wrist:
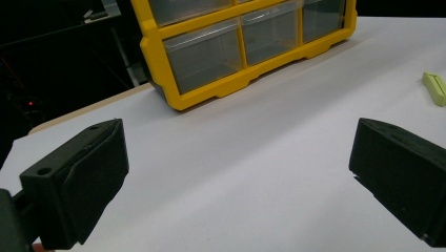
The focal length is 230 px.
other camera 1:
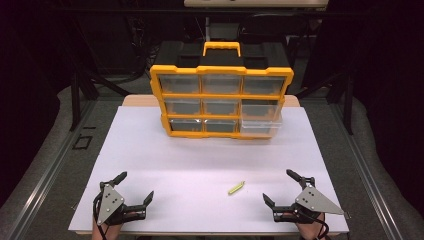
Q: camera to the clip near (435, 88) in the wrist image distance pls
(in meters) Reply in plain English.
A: In camera coordinates, the clip near (435, 88) in the wrist image has a depth of 0.254 m.
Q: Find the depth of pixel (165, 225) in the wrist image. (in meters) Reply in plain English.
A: Pixel (165, 225) in the wrist image is at a depth of 0.188 m.
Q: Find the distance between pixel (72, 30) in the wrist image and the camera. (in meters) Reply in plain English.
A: The estimated depth of pixel (72, 30) in the wrist image from the camera is 1.585 m.
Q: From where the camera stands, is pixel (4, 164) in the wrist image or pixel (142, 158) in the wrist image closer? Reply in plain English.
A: Checking pixel (4, 164) in the wrist image against pixel (142, 158) in the wrist image, the one with less depth is pixel (142, 158) in the wrist image.
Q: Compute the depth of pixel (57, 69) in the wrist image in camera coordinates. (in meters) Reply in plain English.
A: By my estimate, pixel (57, 69) in the wrist image is 1.633 m from the camera.
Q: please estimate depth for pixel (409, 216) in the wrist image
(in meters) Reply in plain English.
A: The distance from the camera to pixel (409, 216) in the wrist image is 0.067 m.
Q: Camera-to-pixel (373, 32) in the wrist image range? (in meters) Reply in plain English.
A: The photo places pixel (373, 32) in the wrist image at a depth of 0.477 m.
